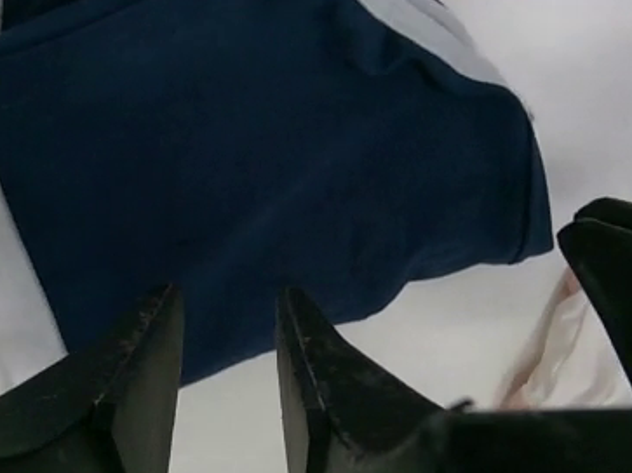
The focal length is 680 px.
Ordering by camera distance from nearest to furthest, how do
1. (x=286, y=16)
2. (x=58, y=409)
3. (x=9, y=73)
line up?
1. (x=58, y=409)
2. (x=9, y=73)
3. (x=286, y=16)

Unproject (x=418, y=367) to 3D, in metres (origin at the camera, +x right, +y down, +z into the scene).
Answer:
(0.047, 0.061, 0.321)

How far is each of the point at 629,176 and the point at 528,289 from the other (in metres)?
0.080

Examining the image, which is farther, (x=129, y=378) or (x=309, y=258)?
(x=309, y=258)

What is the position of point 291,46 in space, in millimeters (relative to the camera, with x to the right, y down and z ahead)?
(-7, -57, 202)

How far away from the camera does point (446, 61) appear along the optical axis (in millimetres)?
234

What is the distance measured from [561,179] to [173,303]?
24.3 cm

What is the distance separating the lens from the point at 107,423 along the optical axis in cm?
7.5

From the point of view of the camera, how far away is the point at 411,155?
24.1 cm

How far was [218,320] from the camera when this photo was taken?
0.215m

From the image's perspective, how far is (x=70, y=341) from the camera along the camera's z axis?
0.643 ft

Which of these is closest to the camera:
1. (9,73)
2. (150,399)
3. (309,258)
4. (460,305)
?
(150,399)

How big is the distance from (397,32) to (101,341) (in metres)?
0.152

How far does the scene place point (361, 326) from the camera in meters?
0.284

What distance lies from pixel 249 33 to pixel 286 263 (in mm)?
75

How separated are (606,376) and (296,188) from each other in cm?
25.9

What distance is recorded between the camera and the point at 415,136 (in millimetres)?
240

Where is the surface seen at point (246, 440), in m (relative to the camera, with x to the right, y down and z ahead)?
(-0.028, 0.082, 0.273)

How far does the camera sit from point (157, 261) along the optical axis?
20.1 centimetres

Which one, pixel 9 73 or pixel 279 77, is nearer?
pixel 9 73

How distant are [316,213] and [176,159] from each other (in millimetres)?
53

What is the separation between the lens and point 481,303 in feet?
1.080
